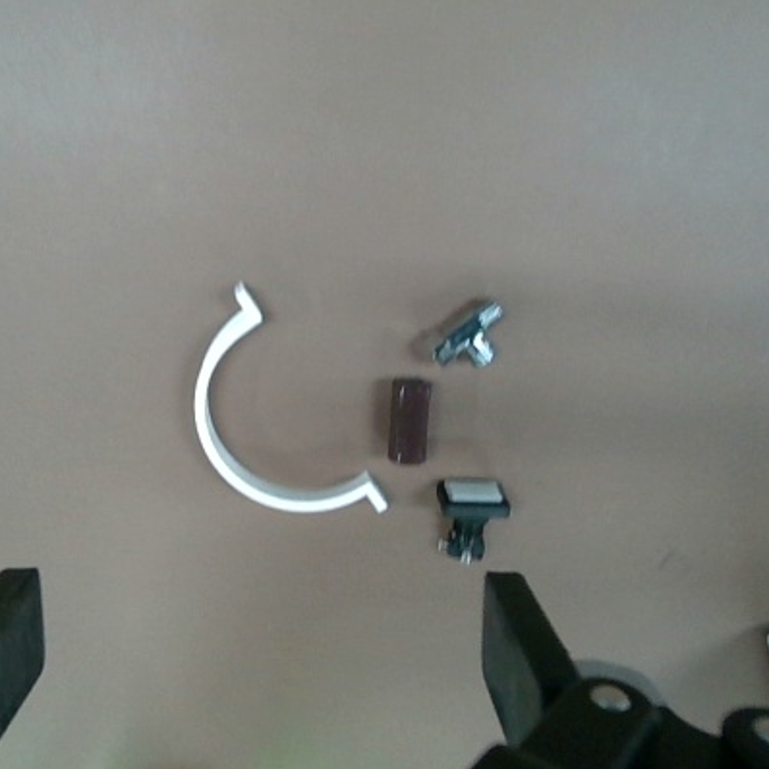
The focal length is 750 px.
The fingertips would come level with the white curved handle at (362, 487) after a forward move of 40 cm.
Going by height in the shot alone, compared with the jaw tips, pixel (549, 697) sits lower.
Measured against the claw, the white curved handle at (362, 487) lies right.
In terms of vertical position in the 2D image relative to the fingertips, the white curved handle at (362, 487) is further up.
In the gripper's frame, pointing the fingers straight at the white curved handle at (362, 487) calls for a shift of 5 cm to the right and 9 cm down.
